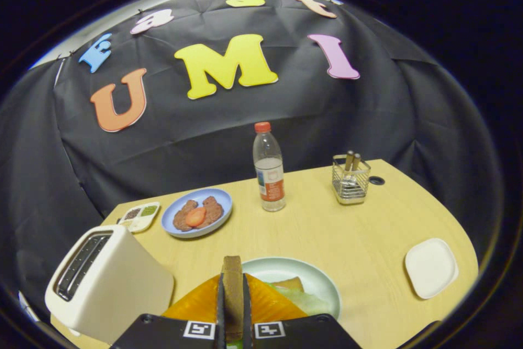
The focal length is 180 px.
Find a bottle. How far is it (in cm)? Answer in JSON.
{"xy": [267, 149], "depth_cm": 35.5}
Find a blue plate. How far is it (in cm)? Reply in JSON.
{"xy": [201, 194], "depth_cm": 57.3}
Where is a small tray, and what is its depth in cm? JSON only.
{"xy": [137, 223], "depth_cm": 50.6}
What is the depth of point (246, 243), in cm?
36.7
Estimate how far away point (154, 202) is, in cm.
61.2
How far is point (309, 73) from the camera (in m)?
0.48
